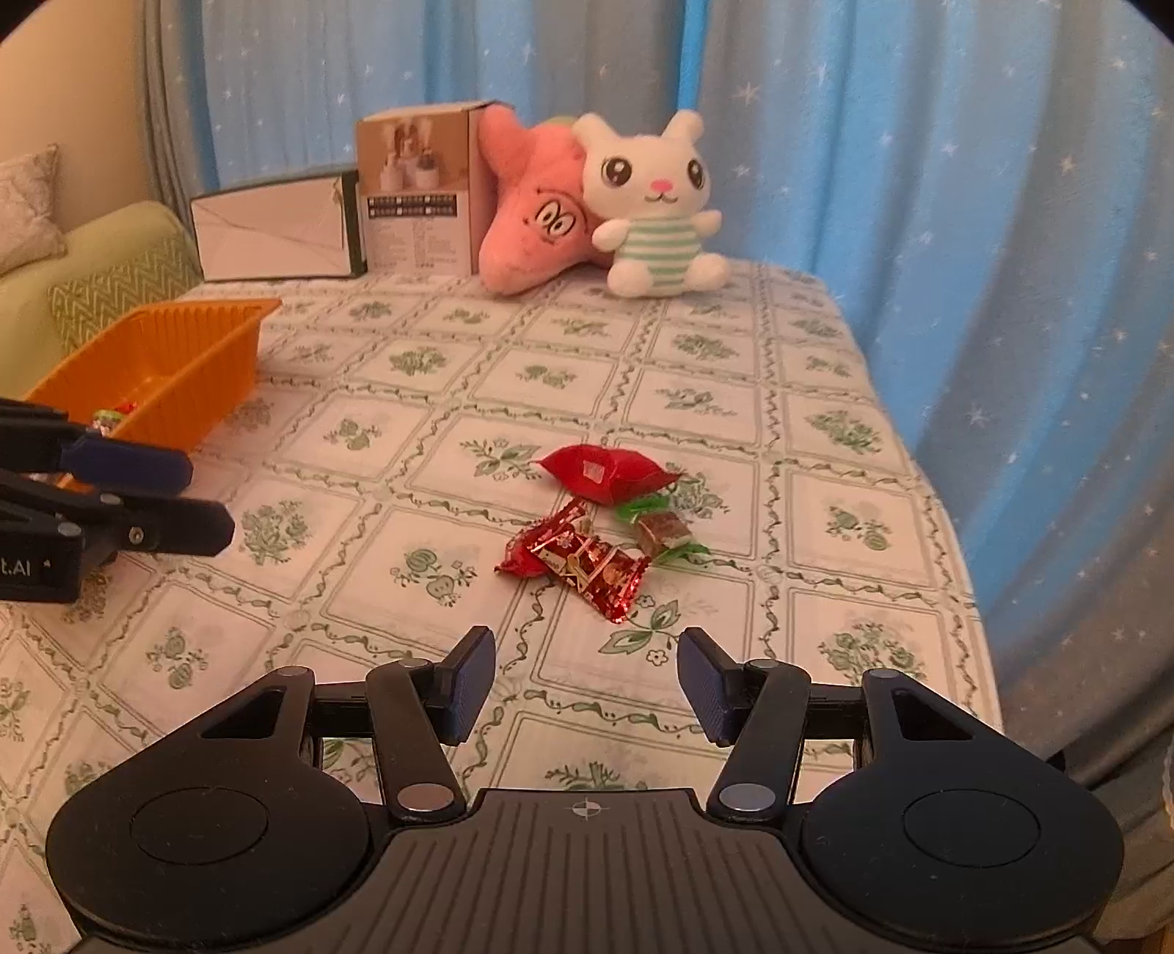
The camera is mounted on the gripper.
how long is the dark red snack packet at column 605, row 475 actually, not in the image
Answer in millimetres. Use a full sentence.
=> From one end to the other, the dark red snack packet at column 605, row 475 is roughly 63 mm.
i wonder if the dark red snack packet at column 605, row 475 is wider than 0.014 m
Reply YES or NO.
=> YES
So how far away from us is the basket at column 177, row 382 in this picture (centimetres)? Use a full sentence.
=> The distance from the camera to the basket at column 177, row 382 is 25.9 cm.
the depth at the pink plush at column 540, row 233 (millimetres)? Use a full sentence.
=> The depth of the pink plush at column 540, row 233 is 468 mm.
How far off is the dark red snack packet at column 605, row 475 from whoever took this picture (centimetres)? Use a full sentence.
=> The z-distance from the camera to the dark red snack packet at column 605, row 475 is 26.5 cm.
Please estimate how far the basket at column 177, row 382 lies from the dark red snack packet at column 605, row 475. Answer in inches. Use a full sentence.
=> The basket at column 177, row 382 and the dark red snack packet at column 605, row 475 are 10.4 in apart.
